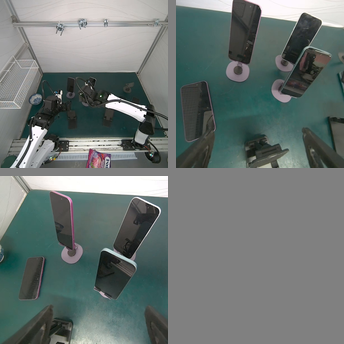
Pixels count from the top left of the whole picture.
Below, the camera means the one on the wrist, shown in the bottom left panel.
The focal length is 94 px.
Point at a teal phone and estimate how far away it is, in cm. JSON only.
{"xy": [114, 275], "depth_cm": 20.3}
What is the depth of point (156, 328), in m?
0.077
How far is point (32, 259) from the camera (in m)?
0.387
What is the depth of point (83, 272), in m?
0.353
